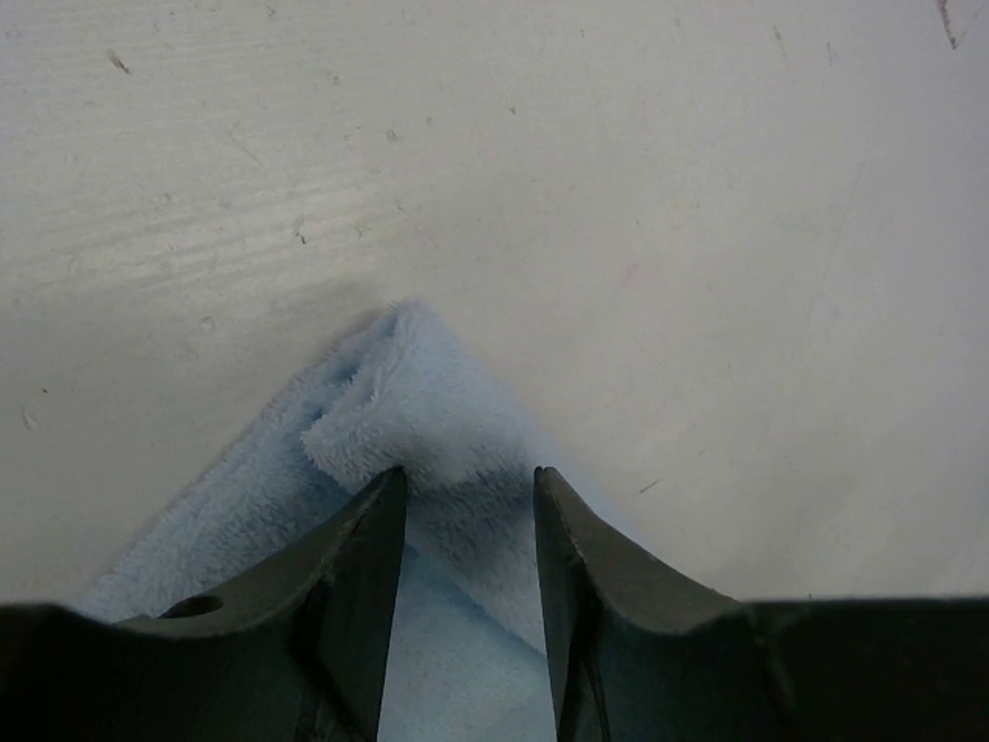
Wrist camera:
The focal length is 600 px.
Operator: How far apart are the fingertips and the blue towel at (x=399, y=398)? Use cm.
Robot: 2.6 cm
